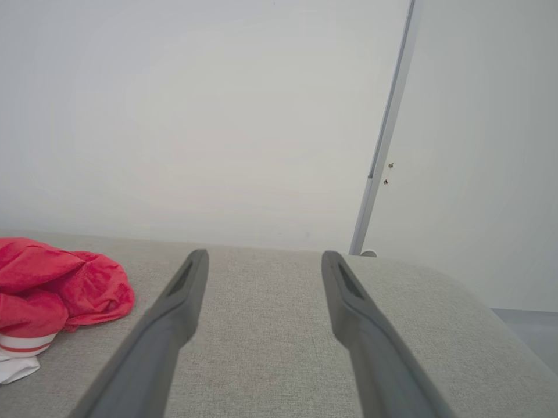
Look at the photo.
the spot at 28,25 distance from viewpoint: 0.439 metres
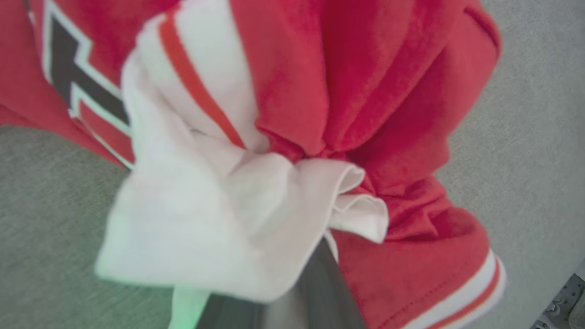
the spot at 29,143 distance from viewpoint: 0.087 metres
